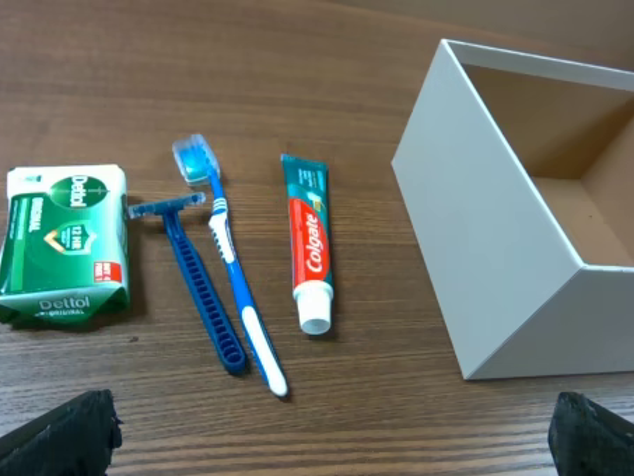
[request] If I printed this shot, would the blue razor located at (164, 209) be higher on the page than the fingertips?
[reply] Yes.
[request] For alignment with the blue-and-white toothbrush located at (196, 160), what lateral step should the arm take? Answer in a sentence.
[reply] The horizontal offset in the image from the tool tip to the blue-and-white toothbrush located at (196, 160) is 3.6in to the left.
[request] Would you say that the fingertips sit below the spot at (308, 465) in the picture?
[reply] No.
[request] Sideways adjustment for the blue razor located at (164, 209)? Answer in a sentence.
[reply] I need to move sideways to line up with the blue razor located at (164, 209), and the move is 3.9in to the left.
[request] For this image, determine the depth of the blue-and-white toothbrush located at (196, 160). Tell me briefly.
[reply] The blue-and-white toothbrush located at (196, 160) sits 11.9in from the camera.
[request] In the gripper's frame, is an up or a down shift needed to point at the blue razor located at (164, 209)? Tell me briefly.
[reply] It's down in the gripper's frame.
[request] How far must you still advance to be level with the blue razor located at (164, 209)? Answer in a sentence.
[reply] The axial distance from the jaws to the blue razor located at (164, 209) is 6.9in.
